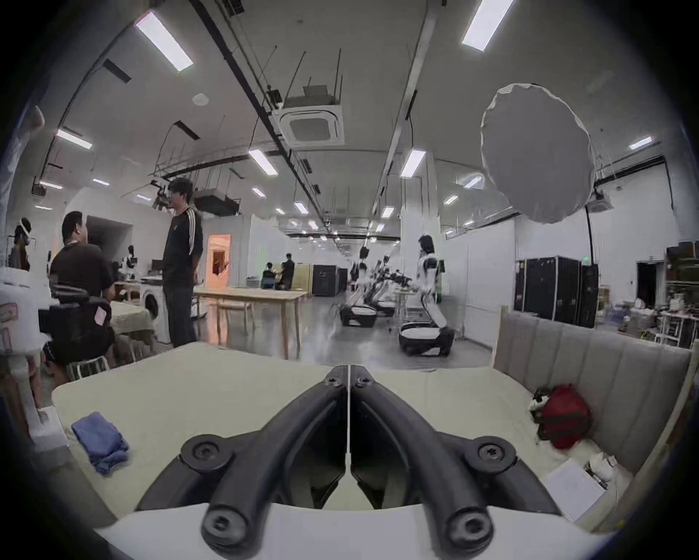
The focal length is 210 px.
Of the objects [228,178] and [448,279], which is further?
[228,178]

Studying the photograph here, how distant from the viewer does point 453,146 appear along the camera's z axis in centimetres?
494.4

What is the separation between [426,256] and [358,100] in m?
4.18

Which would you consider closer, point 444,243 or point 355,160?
point 444,243

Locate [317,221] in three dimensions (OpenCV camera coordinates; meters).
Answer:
(-1.409, -2.545, 8.688)

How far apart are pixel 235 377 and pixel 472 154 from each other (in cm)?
762.4

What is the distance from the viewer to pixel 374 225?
8.77 m

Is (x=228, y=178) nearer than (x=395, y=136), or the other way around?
(x=395, y=136)

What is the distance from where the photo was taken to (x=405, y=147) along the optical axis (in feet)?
17.62

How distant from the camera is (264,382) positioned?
0.83m

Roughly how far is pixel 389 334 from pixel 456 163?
6.22 m

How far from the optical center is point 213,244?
22.780 feet

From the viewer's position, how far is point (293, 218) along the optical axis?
8.65m

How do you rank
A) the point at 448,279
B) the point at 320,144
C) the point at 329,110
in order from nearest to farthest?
the point at 329,110, the point at 320,144, the point at 448,279

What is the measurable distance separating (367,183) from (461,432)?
28.360 feet

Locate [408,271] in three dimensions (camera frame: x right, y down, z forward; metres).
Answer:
(1.718, -0.262, 5.857)

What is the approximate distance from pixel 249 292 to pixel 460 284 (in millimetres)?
3217

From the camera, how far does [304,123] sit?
2.52m

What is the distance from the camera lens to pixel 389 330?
3.66 meters

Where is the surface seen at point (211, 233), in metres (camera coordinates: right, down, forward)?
(-5.373, -1.834, 6.744)

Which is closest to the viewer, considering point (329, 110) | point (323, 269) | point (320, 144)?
point (329, 110)

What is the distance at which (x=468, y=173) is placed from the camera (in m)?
6.21

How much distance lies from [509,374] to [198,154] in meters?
9.07
